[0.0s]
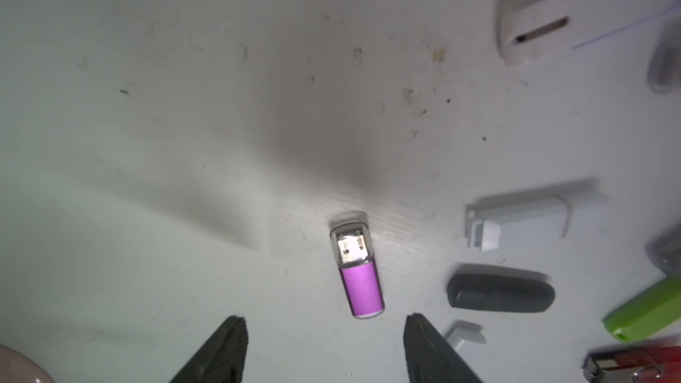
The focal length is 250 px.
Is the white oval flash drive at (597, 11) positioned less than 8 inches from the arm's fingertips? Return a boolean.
True

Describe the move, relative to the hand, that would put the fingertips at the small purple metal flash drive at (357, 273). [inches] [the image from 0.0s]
To get to the small purple metal flash drive at (357, 273): 0.5 inches right, 0.1 inches up and 0.9 inches forward.

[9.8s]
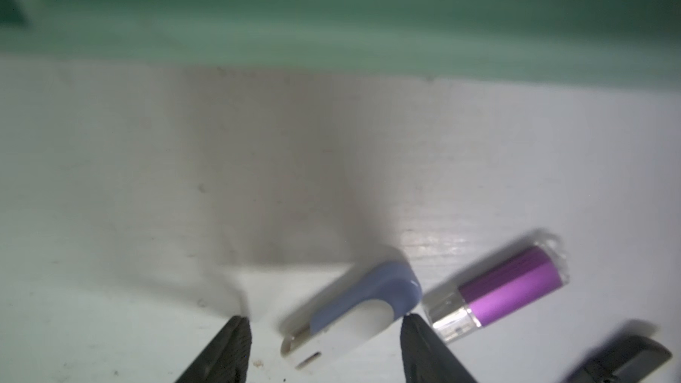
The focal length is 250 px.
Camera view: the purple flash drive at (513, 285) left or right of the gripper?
I'd say right.

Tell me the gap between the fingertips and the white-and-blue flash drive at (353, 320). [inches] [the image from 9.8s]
My estimate: 0.4 inches.

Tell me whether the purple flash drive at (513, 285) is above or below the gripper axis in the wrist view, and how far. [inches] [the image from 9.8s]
Approximately 0.8 inches up.

